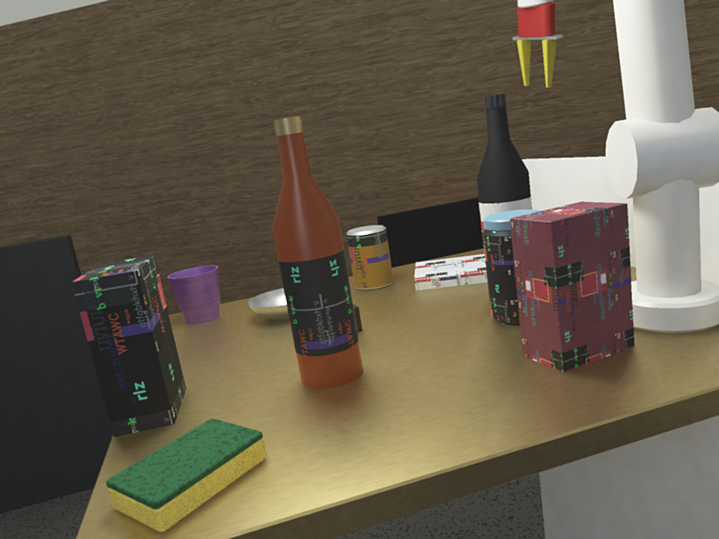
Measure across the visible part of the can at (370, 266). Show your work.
True size ≈ 11.6 cm
Endpoints: (365, 226), (374, 289)
Apparent size = √((374 - 365)² + (289 - 226)²) = 64 px
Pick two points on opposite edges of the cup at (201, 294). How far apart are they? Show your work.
True size ≈ 7.2 cm
Endpoints: (177, 299), (219, 291)
Apparent size = √((219 - 177)² + (299 - 291)²) = 43 px
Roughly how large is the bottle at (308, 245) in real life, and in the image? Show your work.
True size ≈ 30.1 cm
Endpoints: (287, 117), (332, 387)
Apparent size = √((332 - 287)² + (387 - 117)²) = 274 px
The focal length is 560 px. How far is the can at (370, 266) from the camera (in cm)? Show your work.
Distance = focal length · true size / apparent size = 560 · 11.6 / 64 = 101.5 cm
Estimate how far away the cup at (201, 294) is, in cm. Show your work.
Distance = focal length · true size / apparent size = 560 · 7.2 / 43 = 93.8 cm
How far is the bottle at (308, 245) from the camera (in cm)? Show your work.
Distance = focal length · true size / apparent size = 560 · 30.1 / 274 = 61.5 cm
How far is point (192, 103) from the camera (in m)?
4.171
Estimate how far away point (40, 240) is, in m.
2.082
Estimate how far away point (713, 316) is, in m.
0.628
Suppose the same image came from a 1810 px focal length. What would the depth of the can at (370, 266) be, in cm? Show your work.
Distance = focal length · true size / apparent size = 1810 · 11.6 / 64 = 328.1 cm
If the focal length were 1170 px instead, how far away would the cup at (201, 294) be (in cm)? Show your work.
Distance = focal length · true size / apparent size = 1170 · 7.2 / 43 = 195.9 cm
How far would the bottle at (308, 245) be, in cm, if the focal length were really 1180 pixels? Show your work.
Distance = focal length · true size / apparent size = 1180 · 30.1 / 274 = 129.6 cm
